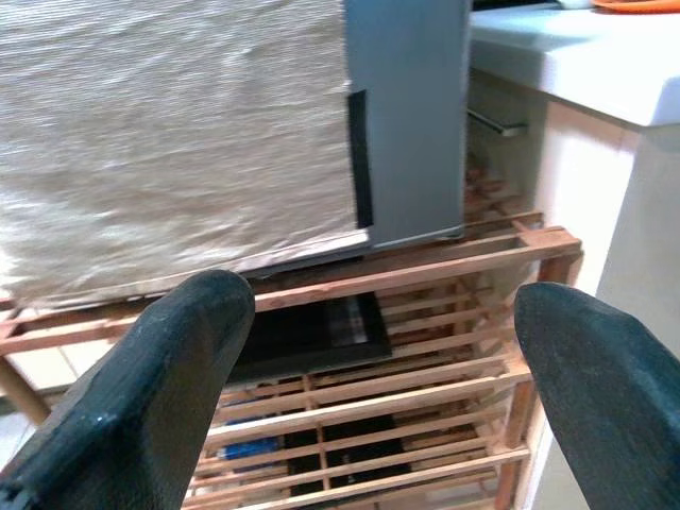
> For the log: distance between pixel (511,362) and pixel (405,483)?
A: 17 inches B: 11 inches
B: 11 inches
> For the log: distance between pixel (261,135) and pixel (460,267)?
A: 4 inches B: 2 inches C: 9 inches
C: 9 inches
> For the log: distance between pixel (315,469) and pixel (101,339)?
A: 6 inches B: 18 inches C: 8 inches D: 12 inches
B: 18 inches
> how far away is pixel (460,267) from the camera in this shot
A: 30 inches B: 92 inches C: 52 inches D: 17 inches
D: 17 inches
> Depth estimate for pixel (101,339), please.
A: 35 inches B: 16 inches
B: 16 inches
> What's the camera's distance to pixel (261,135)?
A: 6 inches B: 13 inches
B: 13 inches
